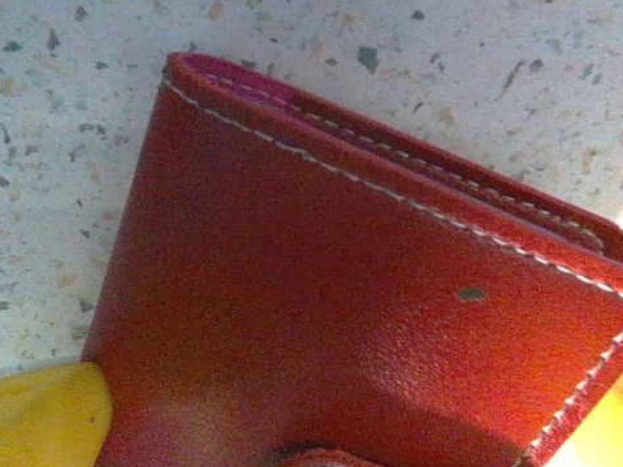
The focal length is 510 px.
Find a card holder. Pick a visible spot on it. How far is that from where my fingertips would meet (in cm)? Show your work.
Where the fingertips would meet: at (332, 388), depth ≈ 9.3 cm
Card holder: at (350, 281), depth ≈ 6.7 cm
Ahead = object depth − fingertip depth = 6.7 − 9.3 = -2.6 cm
Right of the fingertips ≈ 0.2 cm
Down from the fingertips ≈ -2.4 cm
Distance = √(ahead² + right² + down²) = √((-2.6)² + 0.2² + (-2.4)²) = 3.5 cm
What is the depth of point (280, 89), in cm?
7.7
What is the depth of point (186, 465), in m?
0.085
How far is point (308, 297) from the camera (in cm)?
6.9
